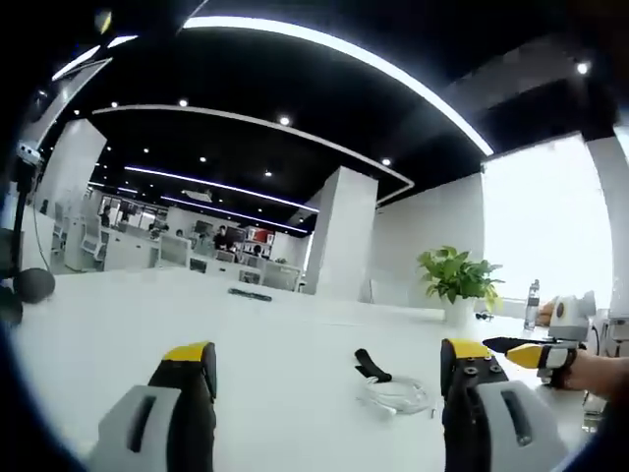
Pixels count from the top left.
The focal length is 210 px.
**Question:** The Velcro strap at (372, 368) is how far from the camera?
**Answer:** 0.25 metres

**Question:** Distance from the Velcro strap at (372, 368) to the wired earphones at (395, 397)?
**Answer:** 0.07 metres

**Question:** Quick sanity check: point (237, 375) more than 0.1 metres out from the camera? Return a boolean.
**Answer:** True

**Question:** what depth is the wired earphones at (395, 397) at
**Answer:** 0.18 metres

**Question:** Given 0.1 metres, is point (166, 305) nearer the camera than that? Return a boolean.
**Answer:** False

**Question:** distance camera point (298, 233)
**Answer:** 5.70 metres

